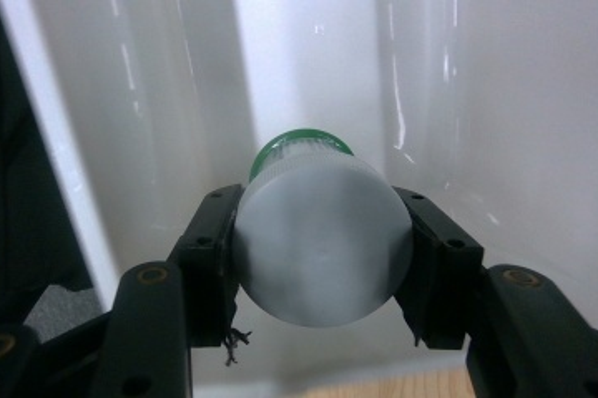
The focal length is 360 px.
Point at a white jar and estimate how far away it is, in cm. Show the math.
Position in the image: (323, 249)
Endpoints: (239, 203), (409, 263)
Size in pixels = sqrt((409 - 239)^2 + (263 - 203)^2) = 180 px
Actual size ≈ 4.2 cm
Distance from the camera = focal length * actual size / size in pixels = 360 * 4.2 / 180 = 8.4 cm
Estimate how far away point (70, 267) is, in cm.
28.0
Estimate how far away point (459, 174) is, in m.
0.23
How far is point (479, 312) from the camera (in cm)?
7.1
